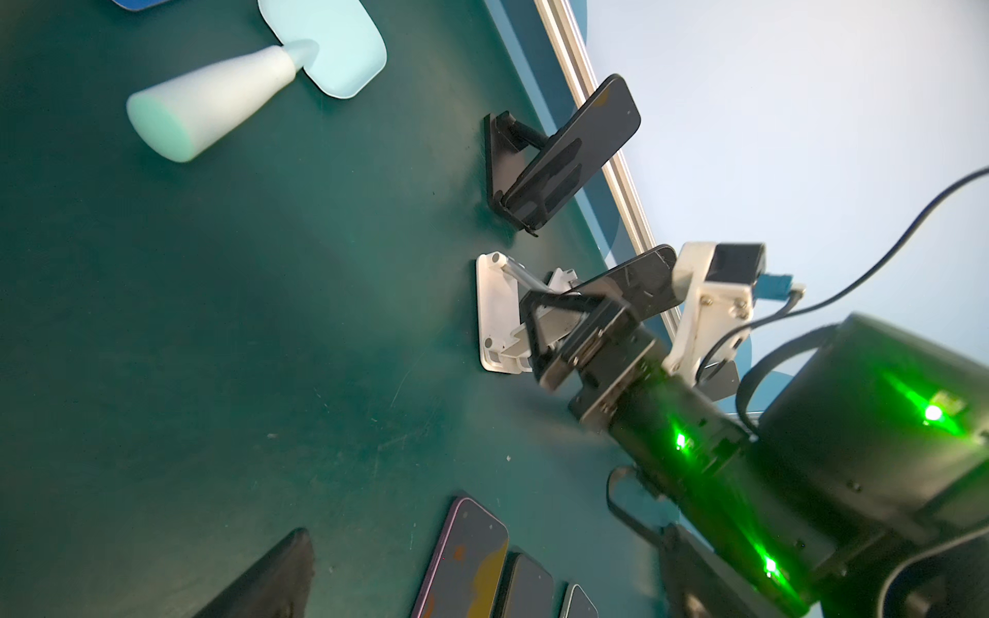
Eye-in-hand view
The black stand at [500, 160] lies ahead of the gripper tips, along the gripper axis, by 14.8 inches.
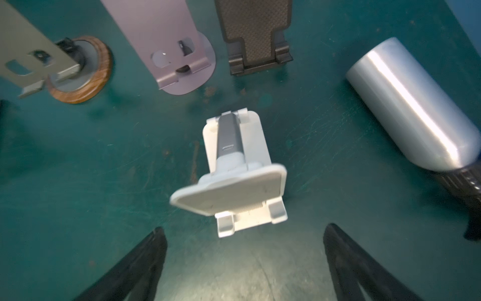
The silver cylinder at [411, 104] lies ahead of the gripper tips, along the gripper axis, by 3.1 inches.
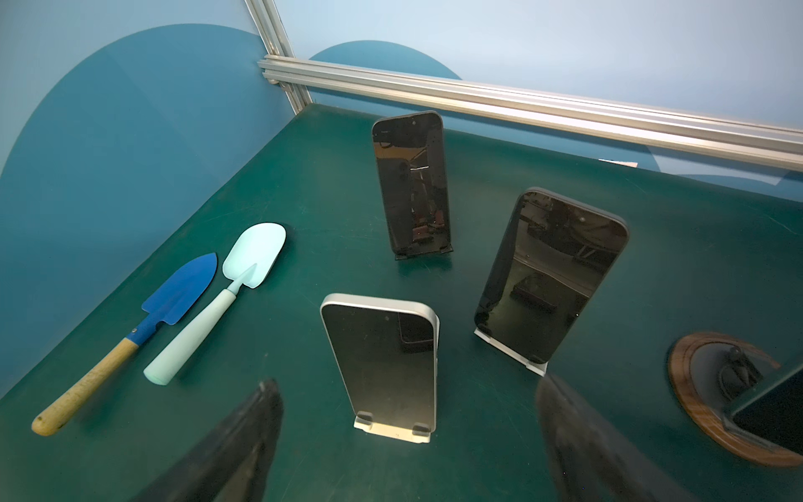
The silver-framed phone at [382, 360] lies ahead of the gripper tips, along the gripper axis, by 2.8 inches.
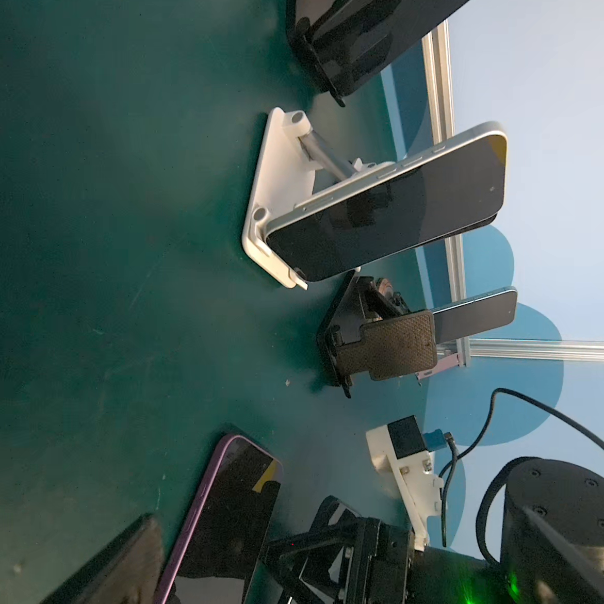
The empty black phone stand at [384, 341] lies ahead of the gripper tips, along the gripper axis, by 8.2 inches.
